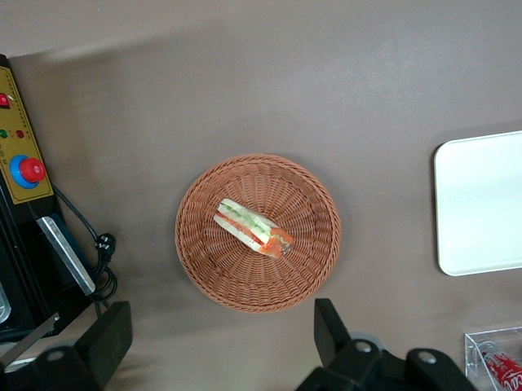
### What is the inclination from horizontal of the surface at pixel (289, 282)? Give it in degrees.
42

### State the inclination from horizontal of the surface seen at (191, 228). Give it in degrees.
56

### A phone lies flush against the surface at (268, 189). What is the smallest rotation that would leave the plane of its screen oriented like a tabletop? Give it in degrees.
2

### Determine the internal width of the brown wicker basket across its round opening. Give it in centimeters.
27.3

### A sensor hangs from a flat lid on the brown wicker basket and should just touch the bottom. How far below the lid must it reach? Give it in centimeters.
4.2

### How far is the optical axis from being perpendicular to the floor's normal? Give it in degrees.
80

